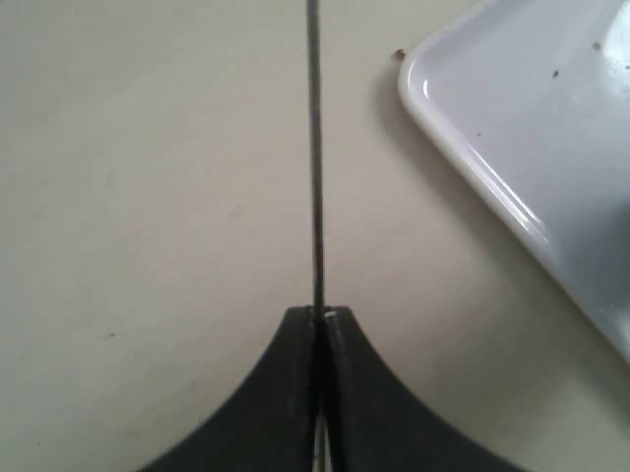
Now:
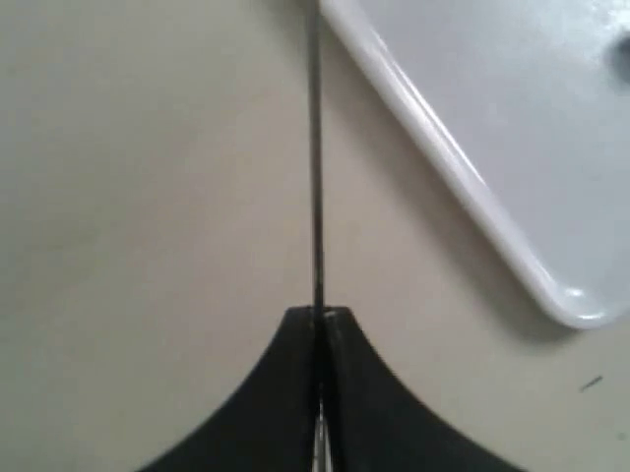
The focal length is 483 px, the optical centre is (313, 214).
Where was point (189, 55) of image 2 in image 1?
[358, 197]
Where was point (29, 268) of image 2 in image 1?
[241, 353]
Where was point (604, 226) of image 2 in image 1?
out of view
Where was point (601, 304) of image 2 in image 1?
out of view
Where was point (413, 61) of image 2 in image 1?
[539, 196]
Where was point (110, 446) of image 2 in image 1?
out of view
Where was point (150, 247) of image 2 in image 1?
hidden
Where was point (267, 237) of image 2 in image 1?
[416, 340]
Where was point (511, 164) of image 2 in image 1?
out of view
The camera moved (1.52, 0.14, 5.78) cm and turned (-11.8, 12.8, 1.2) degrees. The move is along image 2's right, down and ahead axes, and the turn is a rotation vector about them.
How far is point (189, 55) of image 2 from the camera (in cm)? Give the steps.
Same point in image 1: (358, 197)
Lens distortion: small
Corrected for the turn = (358, 197) rotated by (11.8, -12.8, -1.2) degrees = (247, 95)
Parallax in x = 247 − 189 = 58 px
Pixels from centre = 247 − 313 = -66 px
Depth = (focal length × move right − pixels from centre × move ahead) / parallax = (483 × 1.52 − (-66) × 5.78) / 58 = (734.16 − (-381.48)) / 58 = 1115.64 / 58 = 19.2 cm
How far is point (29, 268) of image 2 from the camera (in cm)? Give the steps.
Same point in image 1: (241, 353)
Lens distortion: small
Corrected for the turn = (241, 353) rotated by (11.8, -12.8, -1.2) degrees = (132, 257)
Parallax in x = 132 − 29 = 103 px
Pixels from centre = 132 − 313 = -181 px
Depth = (focal length × move right − pixels from centre × move ahead) / parallax = (483 × 1.52 − (-181) × 5.78) / 103 = (734.16 − (-1046.18)) / 103 = 1780.34 / 103 = 17.3 cm
